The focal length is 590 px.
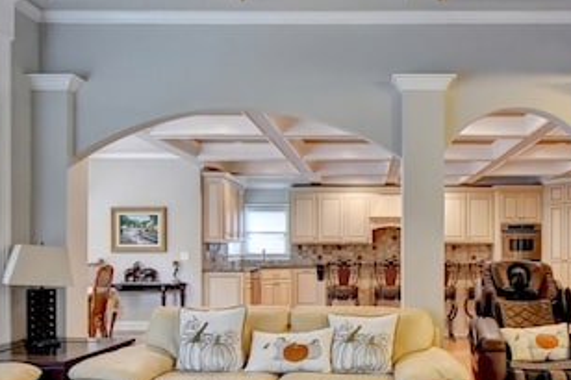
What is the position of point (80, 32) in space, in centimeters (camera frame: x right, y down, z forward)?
(-146, -113, 459)

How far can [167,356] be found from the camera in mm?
3858

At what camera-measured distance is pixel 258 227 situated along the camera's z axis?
10423mm

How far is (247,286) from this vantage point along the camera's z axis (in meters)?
8.51

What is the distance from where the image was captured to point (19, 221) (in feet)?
14.3

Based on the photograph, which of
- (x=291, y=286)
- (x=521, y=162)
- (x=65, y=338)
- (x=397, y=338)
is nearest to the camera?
(x=397, y=338)

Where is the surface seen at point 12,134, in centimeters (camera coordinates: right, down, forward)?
(-185, -36, 433)

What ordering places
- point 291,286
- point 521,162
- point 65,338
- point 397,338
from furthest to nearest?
point 291,286 > point 521,162 > point 65,338 > point 397,338

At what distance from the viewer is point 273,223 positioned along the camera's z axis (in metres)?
10.4

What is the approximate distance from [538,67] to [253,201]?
6839 mm

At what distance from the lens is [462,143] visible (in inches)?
265

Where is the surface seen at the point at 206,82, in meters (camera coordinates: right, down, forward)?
(-0.55, -0.77, 4.44)

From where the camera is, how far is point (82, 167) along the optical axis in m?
4.73

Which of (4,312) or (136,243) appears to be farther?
(136,243)

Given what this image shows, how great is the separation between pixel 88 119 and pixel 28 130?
1.31ft

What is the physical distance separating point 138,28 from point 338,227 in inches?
234

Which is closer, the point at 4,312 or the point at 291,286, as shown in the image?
the point at 4,312

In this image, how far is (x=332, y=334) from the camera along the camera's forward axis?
367 centimetres

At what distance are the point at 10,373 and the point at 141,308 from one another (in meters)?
5.43

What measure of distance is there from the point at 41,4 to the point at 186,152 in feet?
10.6

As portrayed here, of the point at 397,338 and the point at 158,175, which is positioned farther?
the point at 158,175

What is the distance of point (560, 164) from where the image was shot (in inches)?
320

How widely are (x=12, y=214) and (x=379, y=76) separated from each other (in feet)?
8.94
